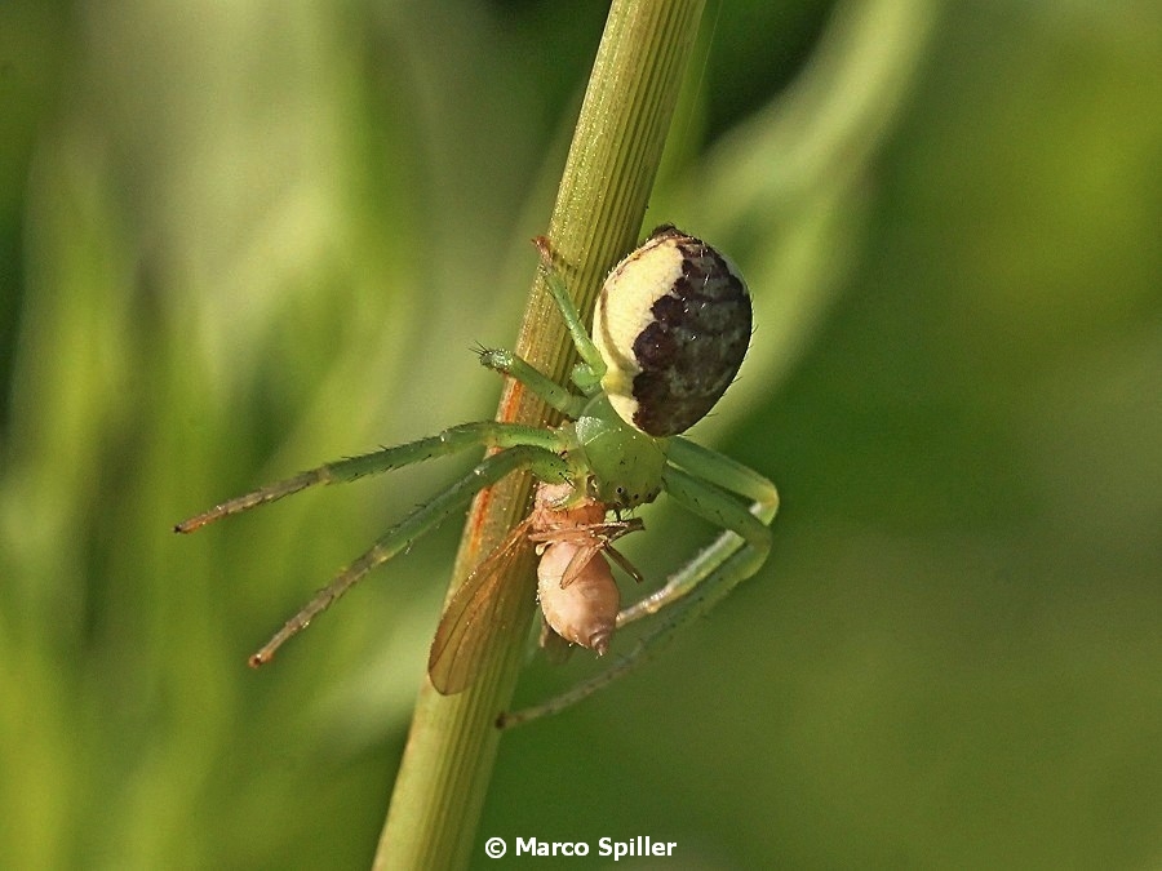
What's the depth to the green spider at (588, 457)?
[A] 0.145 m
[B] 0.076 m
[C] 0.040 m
[C]
